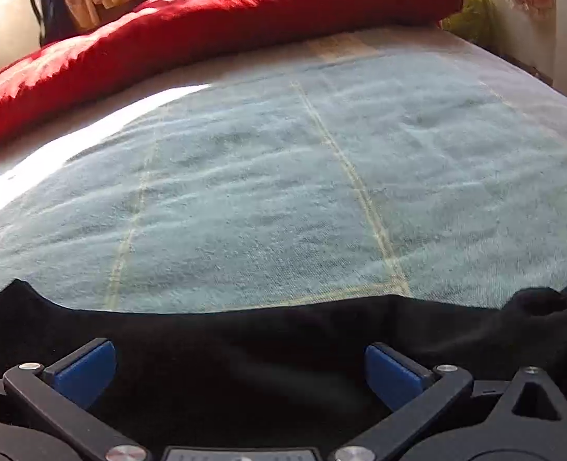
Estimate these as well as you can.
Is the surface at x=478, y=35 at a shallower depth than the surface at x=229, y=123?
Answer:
no
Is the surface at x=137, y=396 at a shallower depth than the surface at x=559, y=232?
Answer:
yes
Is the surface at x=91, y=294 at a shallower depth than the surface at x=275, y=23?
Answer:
yes
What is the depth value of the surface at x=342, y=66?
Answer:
approximately 44.6 centimeters
